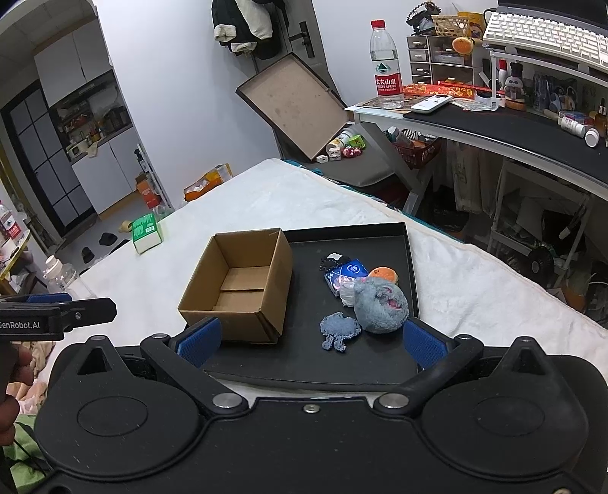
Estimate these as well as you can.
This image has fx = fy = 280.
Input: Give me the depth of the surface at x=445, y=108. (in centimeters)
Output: around 52.9 cm
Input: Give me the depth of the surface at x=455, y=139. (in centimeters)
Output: around 46.4 cm
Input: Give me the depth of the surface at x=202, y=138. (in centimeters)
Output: around 170.1 cm
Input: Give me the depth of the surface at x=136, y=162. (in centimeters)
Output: around 240.9 cm
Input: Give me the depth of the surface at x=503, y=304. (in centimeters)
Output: around 39.4 cm
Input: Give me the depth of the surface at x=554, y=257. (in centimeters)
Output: around 56.8 cm
